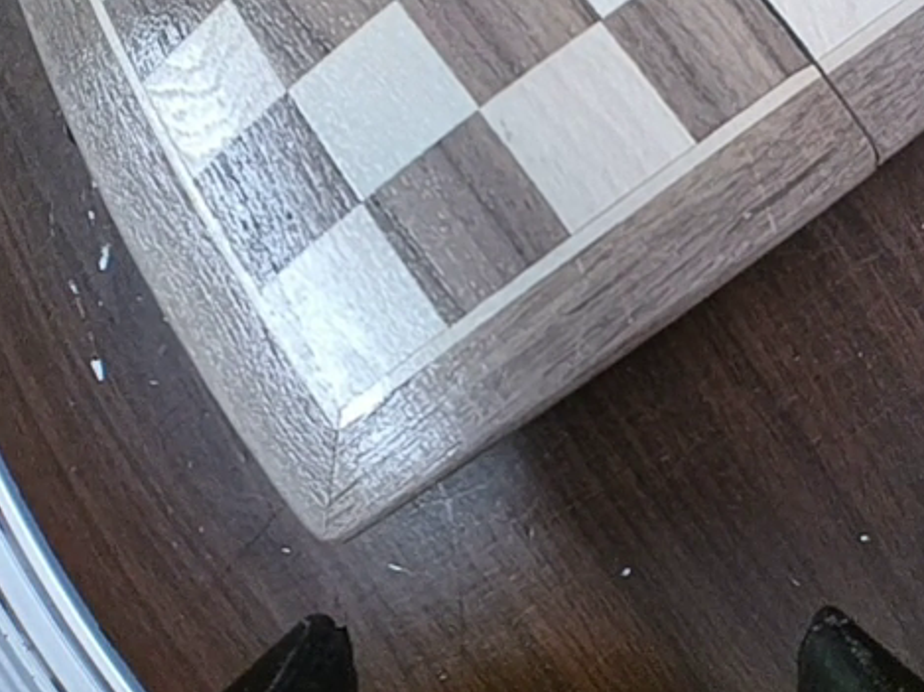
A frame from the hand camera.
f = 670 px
How far must I push the gripper forward so the fingertips line up with the board at x=436, y=107? Roughly is fine. 7 cm.
Does the board at x=436, y=107 sit on the left-hand side of the gripper in this picture? (Y/N) Y.
how far is the board at x=436, y=107 off the gripper line vertically in the hand cam
Roughly is fine. Up: 7 cm.
